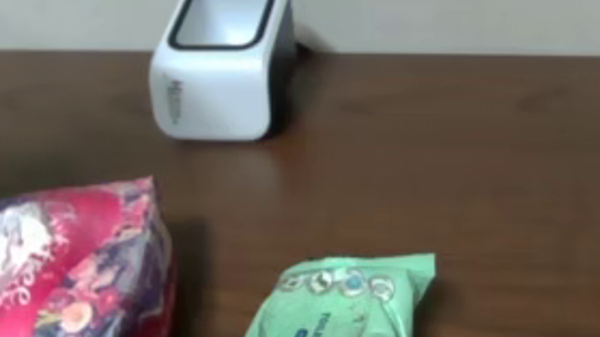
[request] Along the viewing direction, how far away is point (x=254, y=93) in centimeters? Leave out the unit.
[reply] 48
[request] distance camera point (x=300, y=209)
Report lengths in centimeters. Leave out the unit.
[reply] 43
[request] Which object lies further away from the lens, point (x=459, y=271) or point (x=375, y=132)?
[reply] point (x=375, y=132)
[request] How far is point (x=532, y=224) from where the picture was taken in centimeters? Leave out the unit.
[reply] 39
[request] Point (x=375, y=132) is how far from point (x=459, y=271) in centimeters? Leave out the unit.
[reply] 16
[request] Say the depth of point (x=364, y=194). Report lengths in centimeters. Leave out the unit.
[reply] 43
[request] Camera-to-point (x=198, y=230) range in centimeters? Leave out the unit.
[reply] 42
